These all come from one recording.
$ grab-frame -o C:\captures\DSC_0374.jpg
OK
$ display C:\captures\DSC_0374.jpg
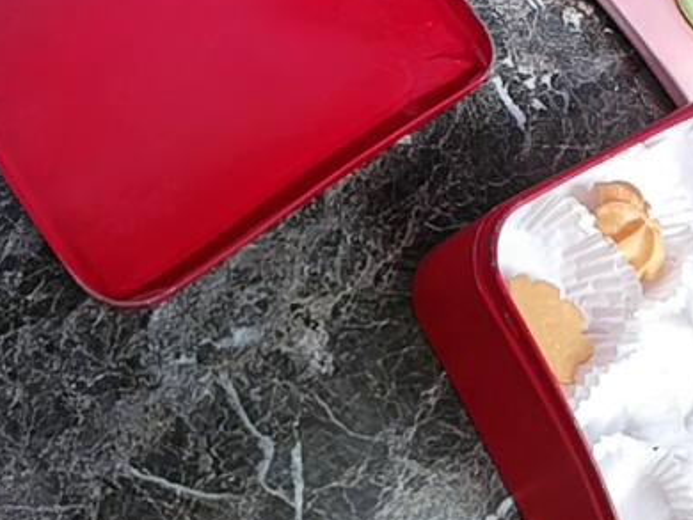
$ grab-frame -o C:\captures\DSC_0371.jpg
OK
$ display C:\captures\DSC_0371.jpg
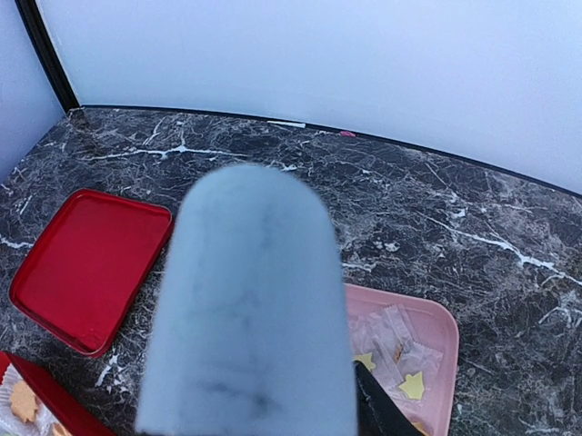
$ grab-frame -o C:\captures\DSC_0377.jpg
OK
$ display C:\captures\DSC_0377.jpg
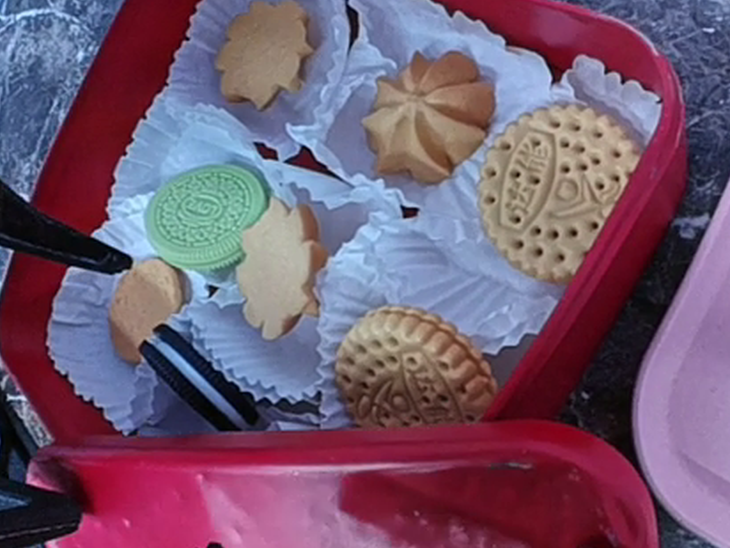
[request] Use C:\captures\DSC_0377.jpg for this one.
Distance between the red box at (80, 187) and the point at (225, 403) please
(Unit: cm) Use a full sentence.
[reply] As the crow flies, the red box at (80, 187) to the point at (225, 403) is 10.8 centimeters.
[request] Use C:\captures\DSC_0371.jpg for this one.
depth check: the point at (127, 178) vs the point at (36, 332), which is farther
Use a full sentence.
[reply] In terms of distance to the camera, between the point at (127, 178) and the point at (36, 332) the larger belongs to the point at (127, 178).
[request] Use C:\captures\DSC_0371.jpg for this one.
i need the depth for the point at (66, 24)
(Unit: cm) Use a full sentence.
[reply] The point at (66, 24) lies at roughly 41.1 centimeters from the camera.
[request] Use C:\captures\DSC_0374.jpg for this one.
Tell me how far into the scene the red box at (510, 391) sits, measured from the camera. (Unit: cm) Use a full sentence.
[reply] From where the picture was taken, the red box at (510, 391) is about 17.9 centimeters away.
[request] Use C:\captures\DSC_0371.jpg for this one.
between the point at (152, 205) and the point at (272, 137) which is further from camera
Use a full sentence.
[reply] Between the point at (152, 205) and the point at (272, 137), the object deeper in the scene is the point at (272, 137).
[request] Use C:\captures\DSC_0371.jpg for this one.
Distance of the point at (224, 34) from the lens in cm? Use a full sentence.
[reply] From the lens, the point at (224, 34) is about 38.0 centimeters away.
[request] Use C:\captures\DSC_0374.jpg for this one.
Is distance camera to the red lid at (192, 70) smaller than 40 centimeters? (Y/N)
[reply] Y
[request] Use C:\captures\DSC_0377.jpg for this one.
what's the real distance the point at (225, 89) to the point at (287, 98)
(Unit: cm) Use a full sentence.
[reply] distance from the point at (225, 89) to the point at (287, 98) is roughly 2.8 centimeters
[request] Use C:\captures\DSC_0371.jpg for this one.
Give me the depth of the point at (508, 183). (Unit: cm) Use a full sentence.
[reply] Seen from the camera, the point at (508, 183) lies at a depth of 36.1 centimeters.
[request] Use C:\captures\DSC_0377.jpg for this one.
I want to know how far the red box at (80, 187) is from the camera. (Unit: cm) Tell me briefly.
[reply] The depth of the red box at (80, 187) is 21.7 centimeters.
